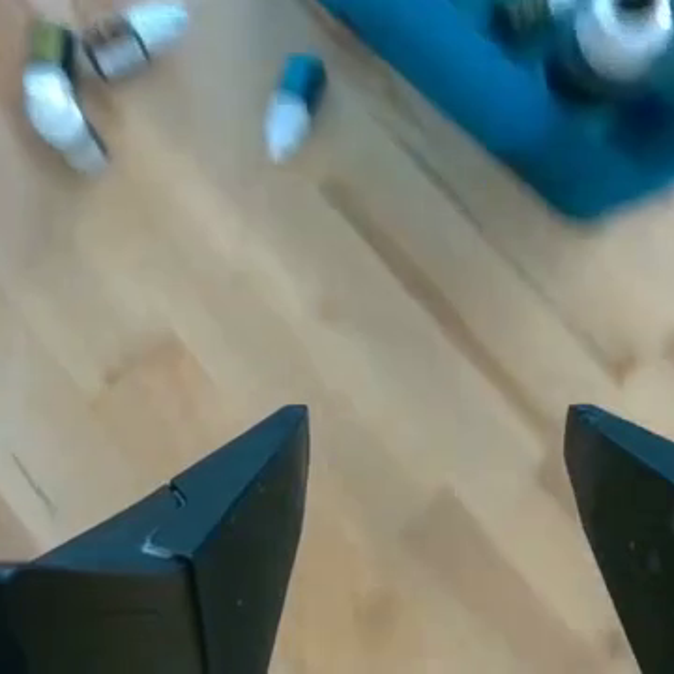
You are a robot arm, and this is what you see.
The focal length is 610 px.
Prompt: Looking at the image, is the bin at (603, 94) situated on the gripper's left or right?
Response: right

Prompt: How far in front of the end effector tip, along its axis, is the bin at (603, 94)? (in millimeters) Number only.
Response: 140

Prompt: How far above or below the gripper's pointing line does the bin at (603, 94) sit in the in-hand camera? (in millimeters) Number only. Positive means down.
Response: -60

